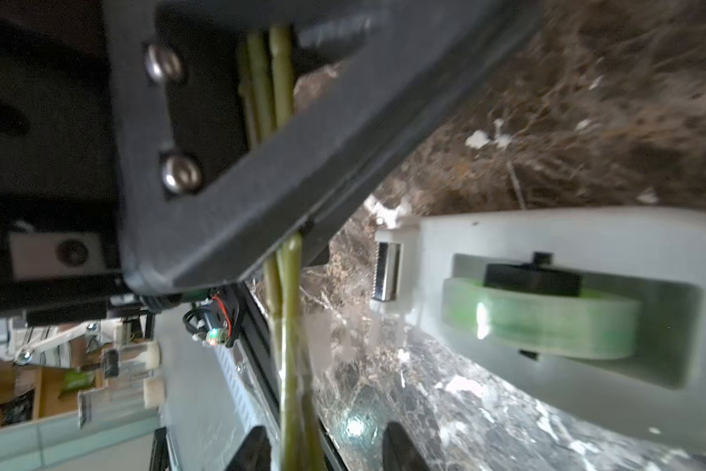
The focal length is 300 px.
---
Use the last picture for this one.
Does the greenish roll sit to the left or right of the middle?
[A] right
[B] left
[A] right

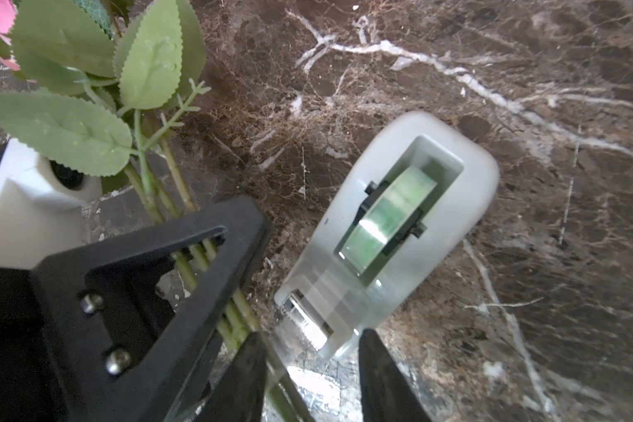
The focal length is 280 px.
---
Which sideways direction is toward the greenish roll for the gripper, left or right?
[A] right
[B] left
[A] right

